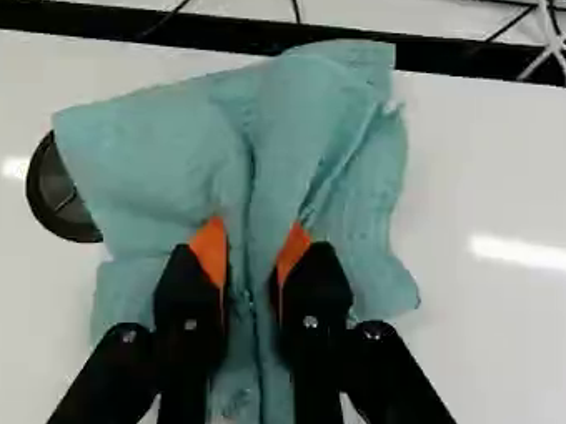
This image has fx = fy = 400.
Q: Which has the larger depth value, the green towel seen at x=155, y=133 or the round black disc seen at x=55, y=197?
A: The round black disc.
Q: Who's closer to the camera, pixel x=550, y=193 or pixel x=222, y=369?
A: Pixel x=222, y=369.
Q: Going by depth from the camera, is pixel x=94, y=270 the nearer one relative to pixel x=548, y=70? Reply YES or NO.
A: YES.
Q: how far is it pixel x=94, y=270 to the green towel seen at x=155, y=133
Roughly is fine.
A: 8 centimeters.
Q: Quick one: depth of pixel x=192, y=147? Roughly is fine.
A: 18 centimeters.
